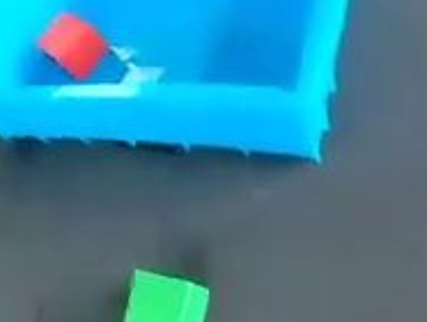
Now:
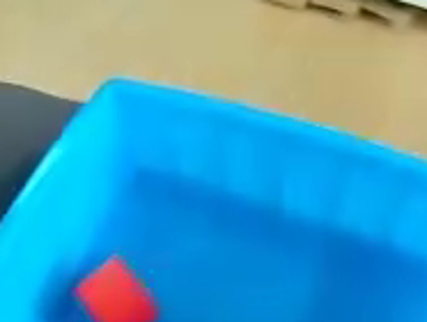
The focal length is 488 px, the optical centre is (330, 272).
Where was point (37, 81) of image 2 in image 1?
out of view
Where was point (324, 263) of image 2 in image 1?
out of view
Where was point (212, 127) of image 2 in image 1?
out of view
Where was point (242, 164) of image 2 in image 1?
out of view
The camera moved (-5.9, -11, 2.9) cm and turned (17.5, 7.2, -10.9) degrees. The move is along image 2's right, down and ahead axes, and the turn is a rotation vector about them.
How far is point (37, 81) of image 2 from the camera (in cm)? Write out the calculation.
In image 1: out of view, so can't triangulate
Depth by eye: about 130.0 cm
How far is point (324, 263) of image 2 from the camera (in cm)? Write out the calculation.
In image 1: out of view, so can't triangulate
Depth by eye: about 28.3 cm
